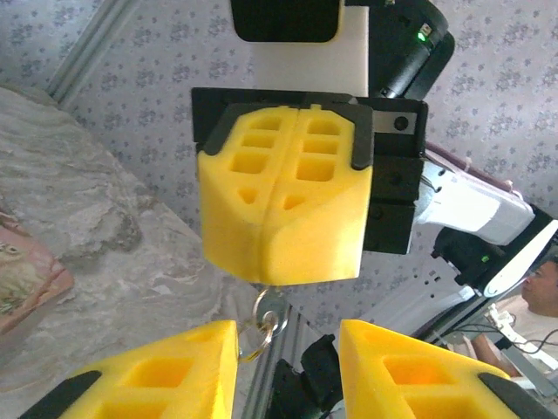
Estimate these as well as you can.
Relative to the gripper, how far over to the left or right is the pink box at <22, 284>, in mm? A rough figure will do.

Should be 225 millimeters left.

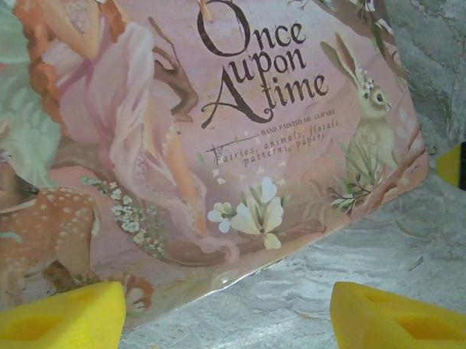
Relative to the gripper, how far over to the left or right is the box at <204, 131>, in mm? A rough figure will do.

Should be 10 millimeters left.

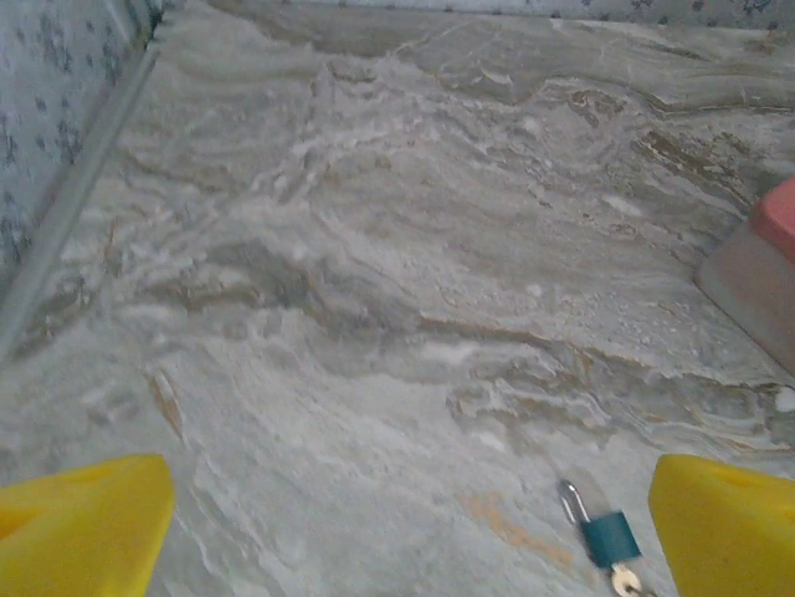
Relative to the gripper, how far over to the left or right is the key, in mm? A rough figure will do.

Should be 120 millimeters right.

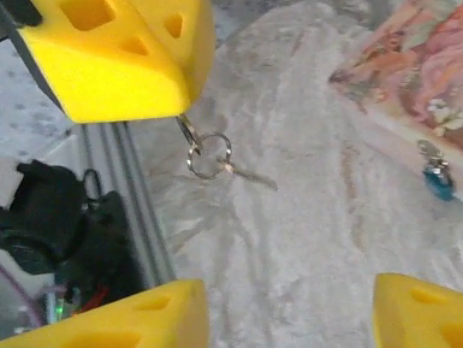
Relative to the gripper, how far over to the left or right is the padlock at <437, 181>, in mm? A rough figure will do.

Should be 118 millimeters right.

